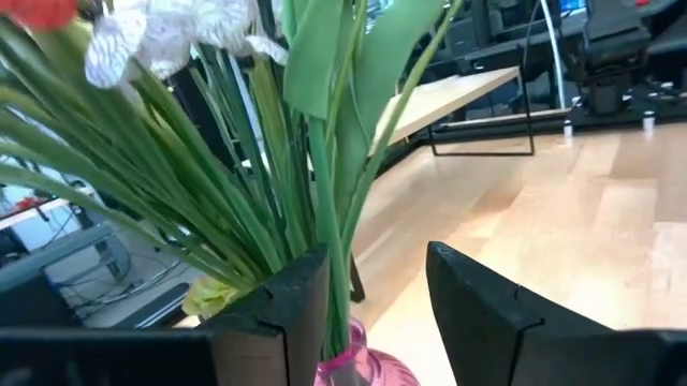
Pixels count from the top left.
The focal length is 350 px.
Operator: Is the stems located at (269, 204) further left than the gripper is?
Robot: Yes.
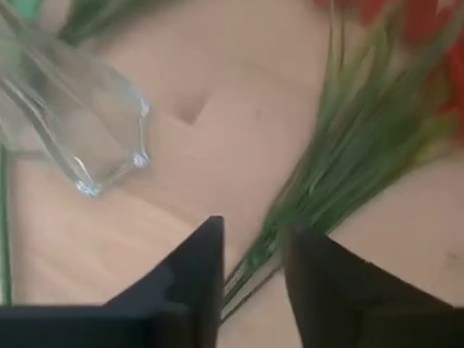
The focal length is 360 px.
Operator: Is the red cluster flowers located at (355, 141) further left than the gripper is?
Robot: No.
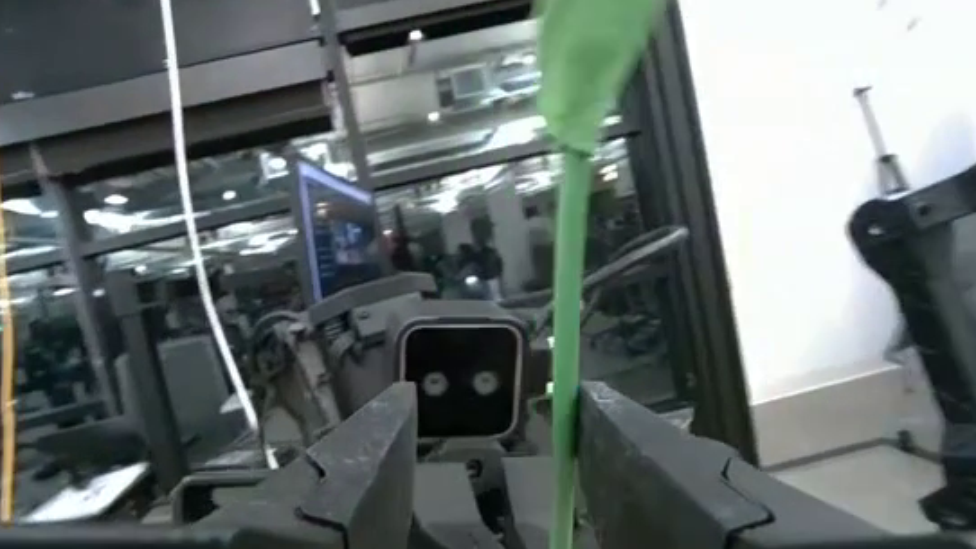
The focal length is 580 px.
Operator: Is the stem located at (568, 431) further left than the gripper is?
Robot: No.
